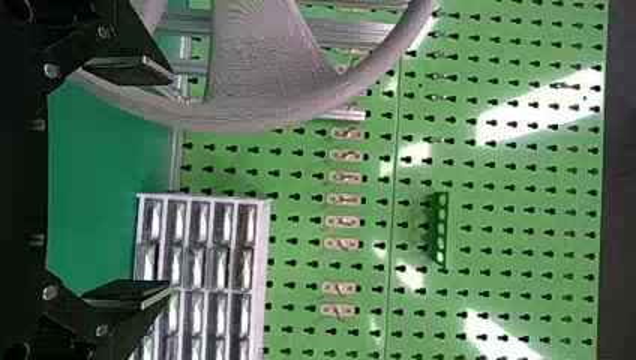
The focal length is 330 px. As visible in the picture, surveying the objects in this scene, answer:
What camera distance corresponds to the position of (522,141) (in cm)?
75.5

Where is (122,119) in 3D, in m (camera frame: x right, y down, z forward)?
(-0.320, -0.104, 0.519)

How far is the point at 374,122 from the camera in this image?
0.744 metres

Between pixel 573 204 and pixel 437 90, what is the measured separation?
0.420 metres

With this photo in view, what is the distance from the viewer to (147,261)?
55.6 centimetres

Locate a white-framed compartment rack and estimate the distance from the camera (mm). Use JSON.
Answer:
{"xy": [198, 263], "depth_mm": 563}

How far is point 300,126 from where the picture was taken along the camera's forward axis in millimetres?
741

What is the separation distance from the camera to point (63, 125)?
0.399 m

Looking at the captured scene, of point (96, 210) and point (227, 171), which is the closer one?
point (96, 210)

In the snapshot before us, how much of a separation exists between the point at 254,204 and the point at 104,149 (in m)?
0.245

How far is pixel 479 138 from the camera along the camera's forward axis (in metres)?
0.752

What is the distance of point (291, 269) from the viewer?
72.4cm

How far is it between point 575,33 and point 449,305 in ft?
2.334

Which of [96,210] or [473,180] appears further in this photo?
[473,180]

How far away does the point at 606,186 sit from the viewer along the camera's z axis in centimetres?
83.7

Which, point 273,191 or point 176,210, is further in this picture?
point 273,191

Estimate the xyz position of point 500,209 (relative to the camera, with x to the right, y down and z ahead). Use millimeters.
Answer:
(418, 61, 747)

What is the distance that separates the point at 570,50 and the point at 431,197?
1.612 ft
